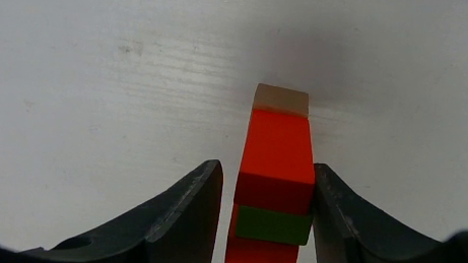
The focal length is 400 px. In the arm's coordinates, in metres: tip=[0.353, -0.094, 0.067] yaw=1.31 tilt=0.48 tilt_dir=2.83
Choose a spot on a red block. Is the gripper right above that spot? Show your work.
Red block: at (276, 179)
Where the gripper would land: (265, 170)
Gap right in the image ≈ 0.003 m
Gap up in the image ≈ 0.010 m (measured in the arm's xy plane; from this camera angle, the point appears below the landing spot)
Image right, in the arm's axes = (cos(yaw), sin(yaw)) = (cos(1.31), sin(1.31)) = (0.258, 0.966)
Image up, in the arm's axes = (-sin(yaw), cos(yaw)) = (-0.966, 0.258)
Move = gap right × image right + gap up × image up = 0.003 × (0.258, 0.966) + 0.010 × (-0.966, 0.258) = (-0.009, 0.005) m
Goal = tip + move = (0.353, -0.094) + (-0.009, 0.005) = (0.344, -0.089) m
Length of the move = √((-0.009)² + 0.005²) = 0.010 m
Lined up (within 0.02 m)? 0.010 < 0.02, so yes
